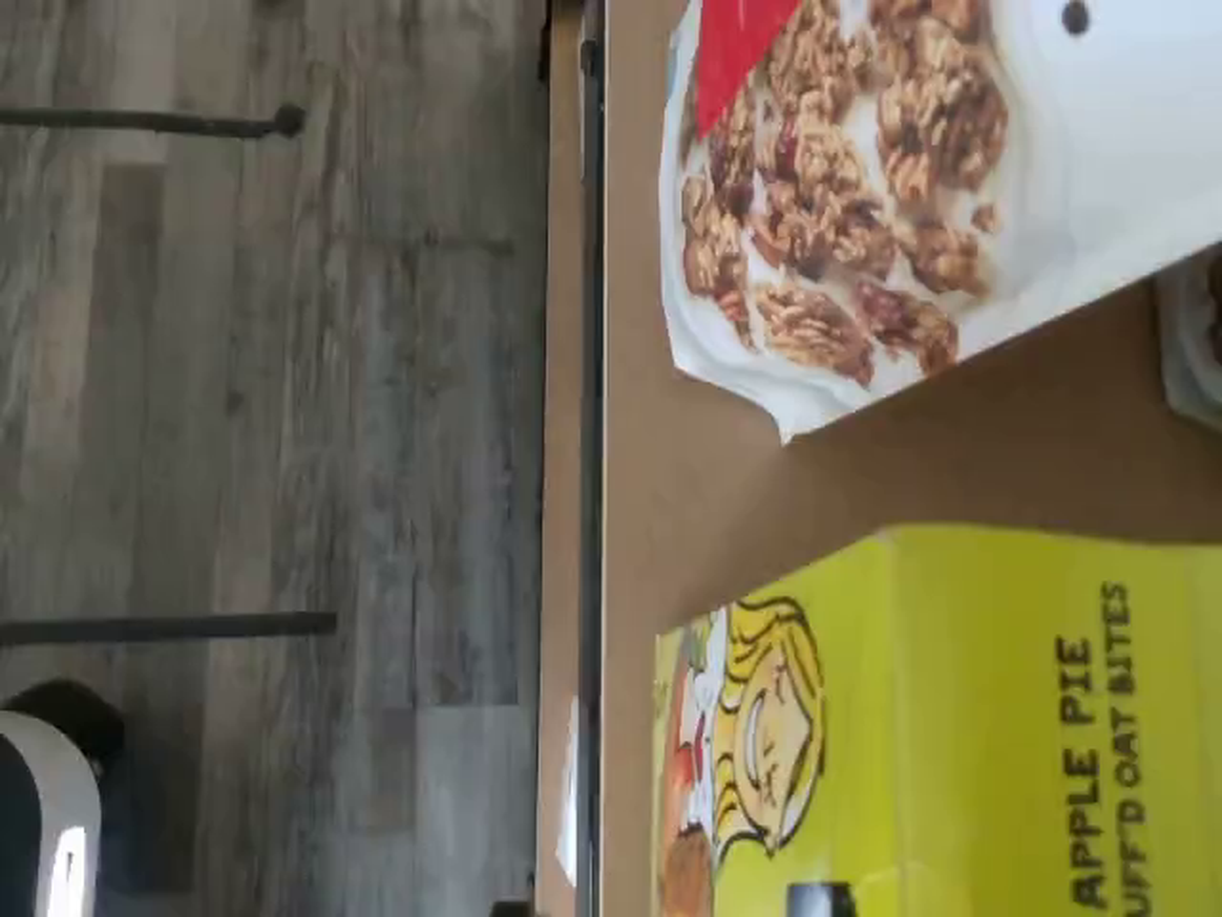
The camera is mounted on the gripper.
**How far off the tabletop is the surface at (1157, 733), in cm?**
15.5

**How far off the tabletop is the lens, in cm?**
27.9

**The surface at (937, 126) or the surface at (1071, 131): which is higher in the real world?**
surface at (1071, 131)

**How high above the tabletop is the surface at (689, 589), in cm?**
0.0

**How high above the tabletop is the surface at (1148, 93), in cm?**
15.3

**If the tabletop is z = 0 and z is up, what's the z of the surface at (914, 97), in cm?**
11.8

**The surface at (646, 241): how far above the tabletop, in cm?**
0.0

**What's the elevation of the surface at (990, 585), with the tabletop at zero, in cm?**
15.4

